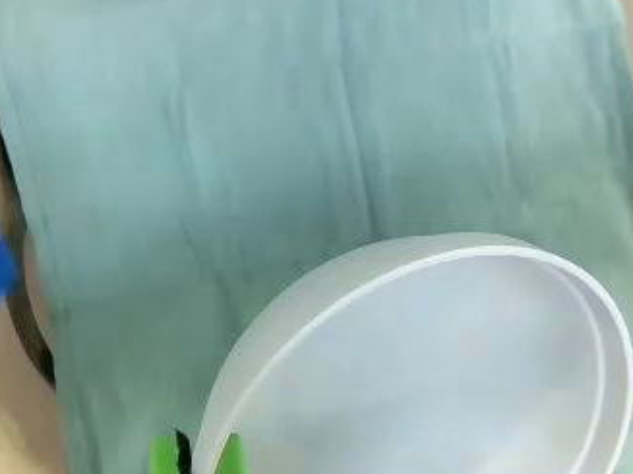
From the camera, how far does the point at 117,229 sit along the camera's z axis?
0.388 m

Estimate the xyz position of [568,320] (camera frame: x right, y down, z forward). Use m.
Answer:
(0.063, 0.020, 0.166)

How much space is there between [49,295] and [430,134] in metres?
0.246

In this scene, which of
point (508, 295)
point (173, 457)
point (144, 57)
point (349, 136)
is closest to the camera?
point (173, 457)

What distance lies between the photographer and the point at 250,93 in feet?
1.313

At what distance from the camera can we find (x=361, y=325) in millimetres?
163

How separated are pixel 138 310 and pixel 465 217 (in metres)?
0.207

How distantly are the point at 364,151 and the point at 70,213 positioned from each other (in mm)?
175

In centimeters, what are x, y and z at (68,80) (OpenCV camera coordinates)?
(-13.6, -8.8, 36.7)

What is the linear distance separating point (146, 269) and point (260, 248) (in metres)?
0.067

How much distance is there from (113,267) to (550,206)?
0.918 ft

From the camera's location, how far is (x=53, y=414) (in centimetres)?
39.6

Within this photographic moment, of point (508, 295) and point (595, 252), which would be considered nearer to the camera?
point (508, 295)

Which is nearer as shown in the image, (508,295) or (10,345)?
(508,295)

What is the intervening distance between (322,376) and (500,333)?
4.5cm

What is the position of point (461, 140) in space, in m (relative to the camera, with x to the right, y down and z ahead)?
(0.091, -0.061, 0.432)

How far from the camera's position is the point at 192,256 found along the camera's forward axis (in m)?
0.399

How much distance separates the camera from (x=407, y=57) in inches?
16.56

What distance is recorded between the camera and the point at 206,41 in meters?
0.385

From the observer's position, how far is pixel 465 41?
430 millimetres

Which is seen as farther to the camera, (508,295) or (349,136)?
(349,136)

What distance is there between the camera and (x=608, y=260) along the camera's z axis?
44.8 centimetres

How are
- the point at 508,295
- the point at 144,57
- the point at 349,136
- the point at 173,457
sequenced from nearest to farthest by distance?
the point at 173,457 < the point at 508,295 < the point at 144,57 < the point at 349,136
